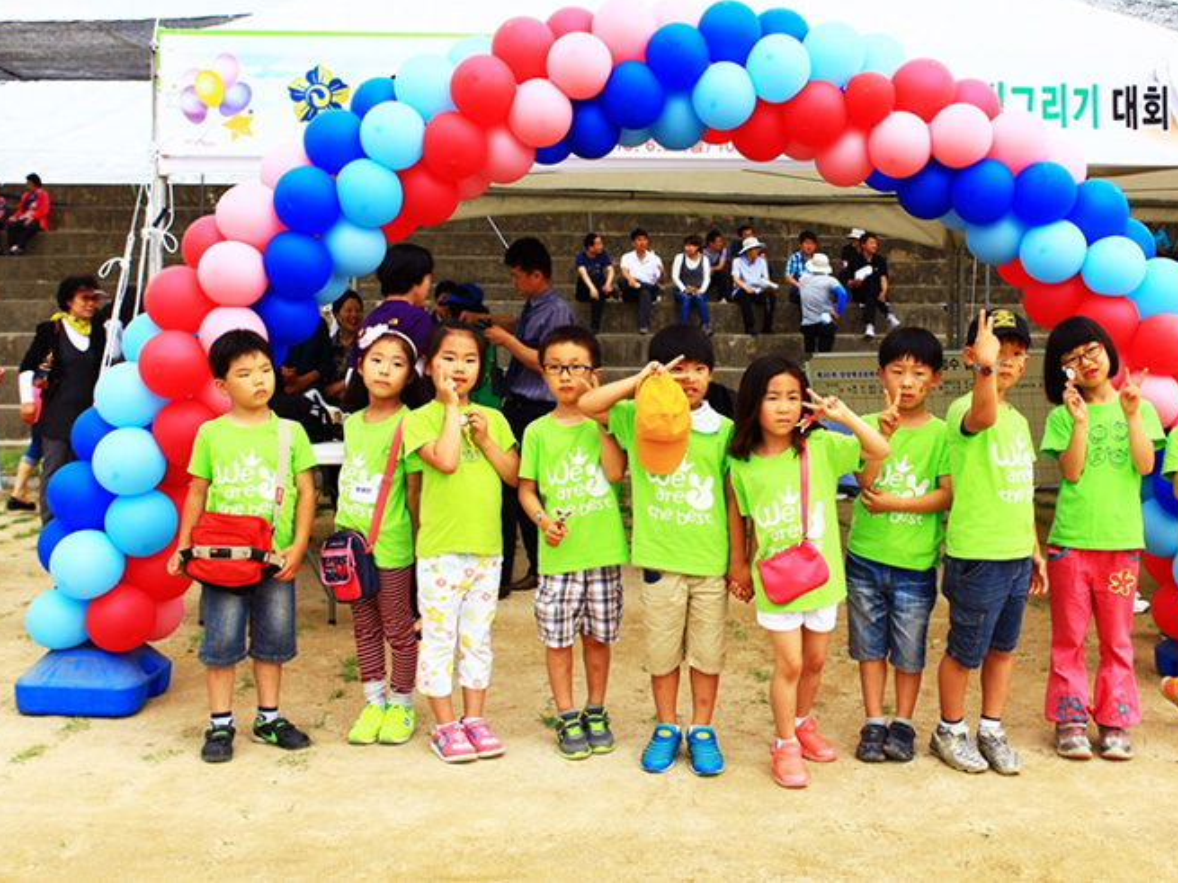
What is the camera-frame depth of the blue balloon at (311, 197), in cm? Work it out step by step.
Edge pixels: (306, 165), (307, 235)
Real size across the view ≈ 25.5 cm
Apparent size = √((307 − 306)² + (235 − 165)²) = 70 px
Focal length ≈ 1210 px
Distance from the camera = focal length × real size / apparent size = 1210 × 25.5 / 70 = 440.8 cm
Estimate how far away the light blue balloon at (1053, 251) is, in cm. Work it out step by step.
Edge pixels: (1018, 250), (1087, 250)
Real size across the view ≈ 25.7 cm
Apparent size = 1087 − 1018 = 69 px
Distance from the camera = focal length × real size / apparent size = 1210 × 25.7 / 69 = 450.7 cm
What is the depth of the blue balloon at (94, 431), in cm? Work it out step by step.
Edge pixels: (101, 416), (74, 455)
Real size across the view ≈ 17.5 cm
Apparent size = √((101 − 74)² + (455 − 416)²) = 47 px
Distance from the camera = focal length × real size / apparent size = 1210 × 17.5 / 47 = 450.5 cm
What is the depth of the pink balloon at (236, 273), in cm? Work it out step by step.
Edge pixels: (196, 273), (266, 274)
Real size across the view ≈ 25.0 cm
Apparent size = √((266 − 196)² + (274 − 273)²) = 70 px
Distance from the camera = focal length × real size / apparent size = 1210 × 25.0 / 70 = 432.1 cm
